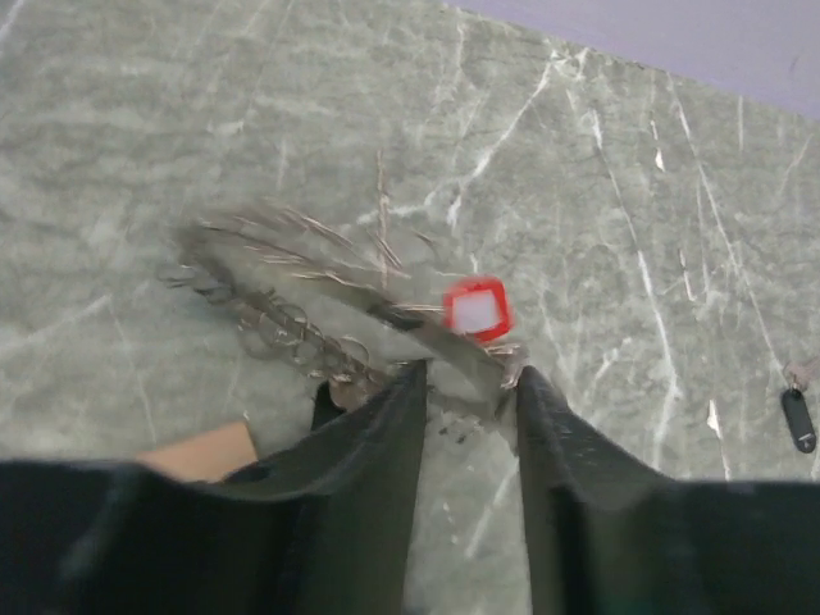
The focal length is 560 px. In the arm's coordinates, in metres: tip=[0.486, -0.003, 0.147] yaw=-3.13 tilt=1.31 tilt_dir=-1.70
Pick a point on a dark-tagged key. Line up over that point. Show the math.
Dark-tagged key: pixel (795, 402)
Going straight down, the gripper lands at: (353, 443)
Error right in the picture ≈ 0.323 m
Error up in the picture ≈ 0.053 m
Picture right, in the arm's axes = (cos(yaw), sin(yaw)) = (cos(-3.13), sin(-3.13)) = (-1.000, -0.012)
Picture up, in the arm's axes = (-sin(yaw), cos(yaw)) = (0.012, -1.000)
Move = error right × picture right + error up × picture up = 0.323 × (-1.000, -0.012) + 0.053 × (0.012, -1.000) = (-0.322, -0.057) m
Target = tip + move = (0.486, -0.003) + (-0.322, -0.057) = (0.164, -0.060) m
Distance to move = √((-0.322)² + (-0.057)²) = 0.327 m
Lined up to begin with (within 0.02 m)? 0.327 ≥ 0.02, so no
